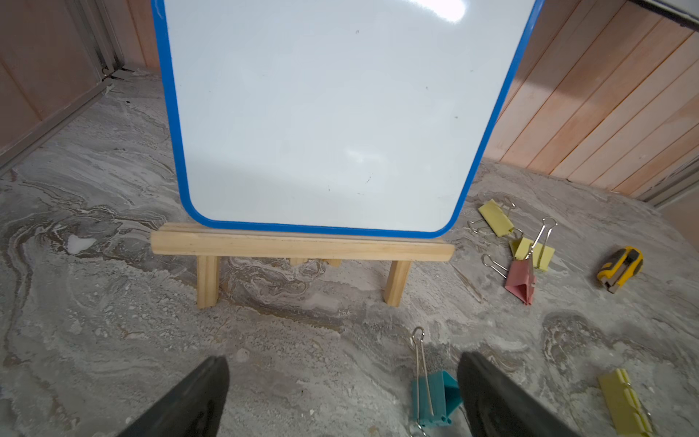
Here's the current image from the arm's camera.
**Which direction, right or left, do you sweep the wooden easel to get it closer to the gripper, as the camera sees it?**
Right.

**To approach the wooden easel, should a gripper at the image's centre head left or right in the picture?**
Left.

